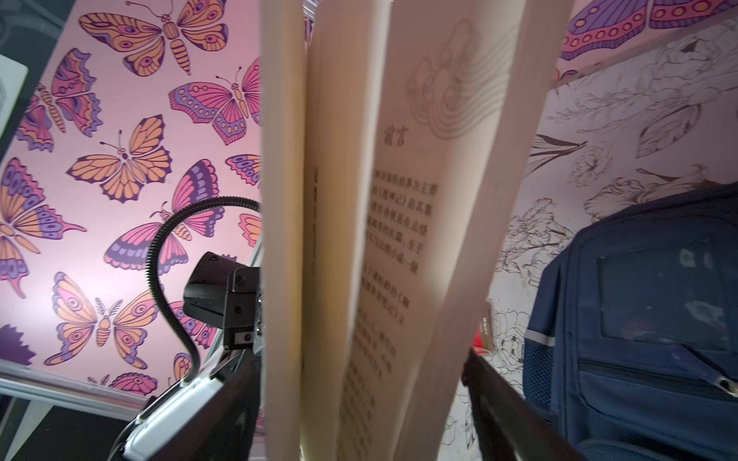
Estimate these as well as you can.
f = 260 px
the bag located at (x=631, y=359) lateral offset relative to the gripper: 0.23 m to the right.
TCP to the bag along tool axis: 0.09 m.
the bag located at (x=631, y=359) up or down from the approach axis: Down.
